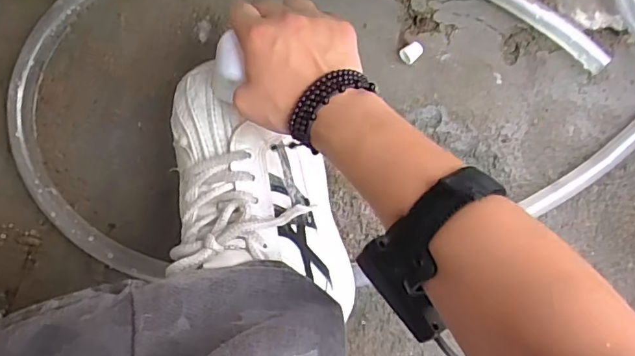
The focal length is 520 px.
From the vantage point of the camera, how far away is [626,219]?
0.575 meters

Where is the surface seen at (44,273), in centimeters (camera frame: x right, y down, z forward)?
(-25.6, 9.0, 48.7)

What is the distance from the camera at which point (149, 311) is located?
28.8 centimetres

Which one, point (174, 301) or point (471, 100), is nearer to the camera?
point (174, 301)

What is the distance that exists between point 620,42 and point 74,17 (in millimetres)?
564

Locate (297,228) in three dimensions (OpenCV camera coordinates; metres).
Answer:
(-0.016, 0.041, 0.416)

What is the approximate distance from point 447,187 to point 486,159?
0.309m

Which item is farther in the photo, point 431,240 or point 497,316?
point 431,240

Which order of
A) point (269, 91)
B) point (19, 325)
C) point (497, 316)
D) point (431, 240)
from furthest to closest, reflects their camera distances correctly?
point (269, 91), point (19, 325), point (431, 240), point (497, 316)

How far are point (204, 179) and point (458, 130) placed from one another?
27.9 centimetres

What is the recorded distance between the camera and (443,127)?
539 millimetres

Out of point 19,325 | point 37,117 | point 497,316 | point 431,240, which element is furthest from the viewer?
point 37,117

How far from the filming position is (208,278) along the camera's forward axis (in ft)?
1.062

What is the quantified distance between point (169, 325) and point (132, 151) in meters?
0.251

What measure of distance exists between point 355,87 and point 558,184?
31.9 centimetres

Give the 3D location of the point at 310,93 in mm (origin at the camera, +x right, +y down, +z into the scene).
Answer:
(-4, -55, 337)

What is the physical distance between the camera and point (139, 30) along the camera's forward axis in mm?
492

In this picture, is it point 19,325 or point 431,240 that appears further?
point 19,325

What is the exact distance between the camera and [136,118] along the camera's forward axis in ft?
1.621

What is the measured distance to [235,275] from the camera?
0.334 m

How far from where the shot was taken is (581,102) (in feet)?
1.844

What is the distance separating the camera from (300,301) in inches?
13.58

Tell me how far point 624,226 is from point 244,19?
47.9 centimetres
